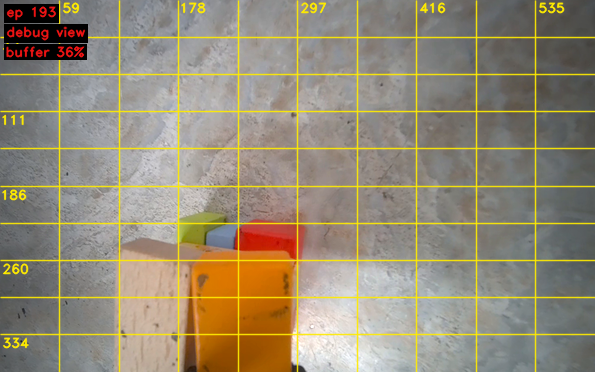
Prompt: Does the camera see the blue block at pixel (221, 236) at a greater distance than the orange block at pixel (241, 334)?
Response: yes

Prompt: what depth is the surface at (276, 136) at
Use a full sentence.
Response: The distance from the camera to the surface at (276, 136) comes out to 0.149 m.

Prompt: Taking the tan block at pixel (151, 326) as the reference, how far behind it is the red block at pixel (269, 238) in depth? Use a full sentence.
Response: Relative to the tan block at pixel (151, 326), the red block at pixel (269, 238) is further back by 0.041 m.

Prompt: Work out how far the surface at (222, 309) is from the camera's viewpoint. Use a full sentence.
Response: From the look of it, the surface at (222, 309) is 0.072 m from the camera.

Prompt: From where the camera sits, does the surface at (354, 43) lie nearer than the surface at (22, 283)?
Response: yes

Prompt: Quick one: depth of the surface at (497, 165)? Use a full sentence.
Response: The camera sees the surface at (497, 165) at a depth of 0.139 m.

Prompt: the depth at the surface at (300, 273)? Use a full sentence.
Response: The surface at (300, 273) is at a depth of 0.148 m.

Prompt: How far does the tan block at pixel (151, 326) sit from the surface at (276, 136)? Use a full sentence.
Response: The direct distance between the surface at (276, 136) and the tan block at pixel (151, 326) works out to 0.103 m.

